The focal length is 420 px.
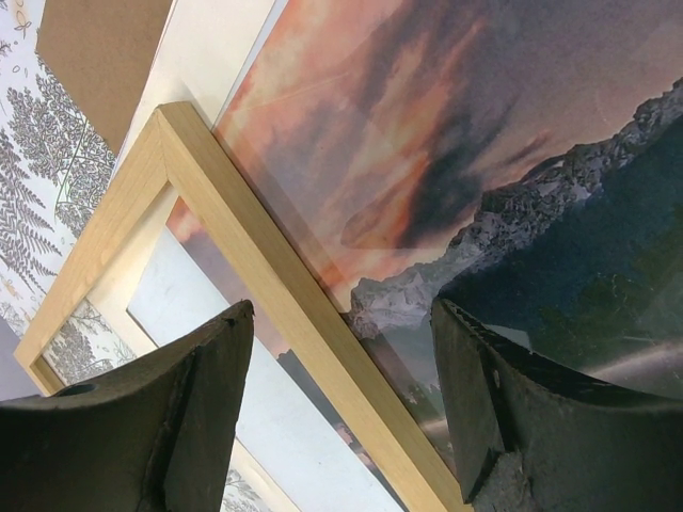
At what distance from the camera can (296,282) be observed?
0.553 ft

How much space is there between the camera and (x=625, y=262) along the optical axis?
11.4 centimetres

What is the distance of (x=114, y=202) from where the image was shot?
207 millimetres

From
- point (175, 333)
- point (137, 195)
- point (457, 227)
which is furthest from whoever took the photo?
point (175, 333)

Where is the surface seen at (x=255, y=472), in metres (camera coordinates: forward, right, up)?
(0.292, -0.065, -0.151)

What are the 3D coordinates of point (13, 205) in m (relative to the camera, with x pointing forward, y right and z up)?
(0.307, -0.249, 0.039)

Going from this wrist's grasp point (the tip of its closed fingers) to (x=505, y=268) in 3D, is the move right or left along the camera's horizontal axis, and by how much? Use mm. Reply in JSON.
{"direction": "right", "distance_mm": 52}

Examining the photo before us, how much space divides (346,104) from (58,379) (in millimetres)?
443

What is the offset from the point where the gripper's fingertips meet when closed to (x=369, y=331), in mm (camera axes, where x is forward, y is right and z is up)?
(26, 11, -11)

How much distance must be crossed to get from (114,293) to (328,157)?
0.698 ft

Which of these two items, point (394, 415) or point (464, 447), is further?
point (394, 415)

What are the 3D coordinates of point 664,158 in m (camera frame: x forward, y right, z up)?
(0.100, 0.076, 0.024)

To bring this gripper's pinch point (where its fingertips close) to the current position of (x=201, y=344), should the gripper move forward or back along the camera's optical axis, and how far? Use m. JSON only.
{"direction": "back", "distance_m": 0.049}

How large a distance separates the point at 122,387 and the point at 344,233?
0.10 meters

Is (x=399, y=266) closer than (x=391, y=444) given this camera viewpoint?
Yes

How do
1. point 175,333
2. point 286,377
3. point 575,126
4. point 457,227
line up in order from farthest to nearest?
point 175,333 > point 286,377 > point 457,227 > point 575,126

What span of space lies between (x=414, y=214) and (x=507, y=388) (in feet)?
0.24

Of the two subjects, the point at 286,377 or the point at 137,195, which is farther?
the point at 286,377

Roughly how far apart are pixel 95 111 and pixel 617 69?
22.2 centimetres

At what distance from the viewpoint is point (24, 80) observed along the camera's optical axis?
0.23 m

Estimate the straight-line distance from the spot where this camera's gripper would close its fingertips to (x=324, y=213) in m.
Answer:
0.04

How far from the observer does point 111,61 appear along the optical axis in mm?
186

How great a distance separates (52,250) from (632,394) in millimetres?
357

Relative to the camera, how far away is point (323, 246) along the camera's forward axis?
6.58 inches

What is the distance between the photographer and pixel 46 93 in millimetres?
225

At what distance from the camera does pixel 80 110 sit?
0.706ft

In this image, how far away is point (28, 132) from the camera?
25.2 centimetres
